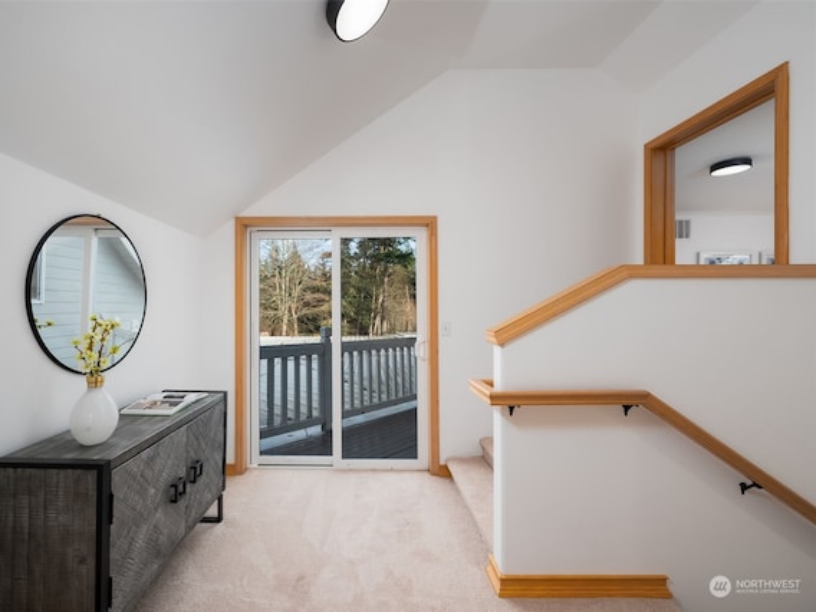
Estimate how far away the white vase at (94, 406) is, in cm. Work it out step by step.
Opposite edges: (102, 375), (75, 440)
Physical size ≈ 26.9 cm
Apparent size = √((102 − 75)² + (440 − 375)²) = 70 px
Focal length ≈ 400 px
Depth = focal length × physical size ÷ apparent size = 400 × 26.9 ÷ 70 = 153.7 cm
